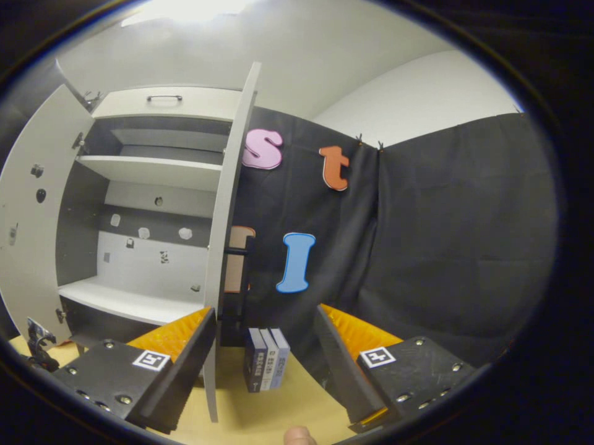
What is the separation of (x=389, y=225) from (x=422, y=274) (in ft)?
0.953

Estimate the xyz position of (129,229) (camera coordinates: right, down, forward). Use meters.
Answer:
(-0.622, 0.027, 0.545)

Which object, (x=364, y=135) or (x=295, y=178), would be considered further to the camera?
(x=364, y=135)

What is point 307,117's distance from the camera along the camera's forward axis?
187.0 cm

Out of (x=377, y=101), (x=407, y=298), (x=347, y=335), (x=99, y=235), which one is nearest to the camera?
(x=347, y=335)

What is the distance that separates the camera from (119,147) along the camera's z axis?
0.484 metres

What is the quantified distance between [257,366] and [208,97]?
998 millimetres

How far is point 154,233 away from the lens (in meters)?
0.595

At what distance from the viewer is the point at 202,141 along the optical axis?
0.563 meters

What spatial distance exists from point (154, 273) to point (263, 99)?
1.887 m

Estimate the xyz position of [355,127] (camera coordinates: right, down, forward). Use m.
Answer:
(0.473, -0.810, 1.297)

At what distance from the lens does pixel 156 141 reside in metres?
0.526

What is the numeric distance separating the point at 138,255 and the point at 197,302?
0.315m

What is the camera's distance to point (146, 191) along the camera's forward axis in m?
0.580

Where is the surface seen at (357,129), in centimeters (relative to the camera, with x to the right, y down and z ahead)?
(47.7, -77.4, 127.7)

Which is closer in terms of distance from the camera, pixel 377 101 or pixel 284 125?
pixel 284 125

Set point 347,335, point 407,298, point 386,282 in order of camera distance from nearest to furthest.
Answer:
point 347,335, point 407,298, point 386,282

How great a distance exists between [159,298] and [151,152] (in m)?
0.650

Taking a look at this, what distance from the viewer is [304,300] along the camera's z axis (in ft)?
2.996

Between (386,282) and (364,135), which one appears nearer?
(386,282)

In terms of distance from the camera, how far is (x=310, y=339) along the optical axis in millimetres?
929

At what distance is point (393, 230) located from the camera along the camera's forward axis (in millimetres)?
815

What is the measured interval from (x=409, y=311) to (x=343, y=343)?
2.642 feet
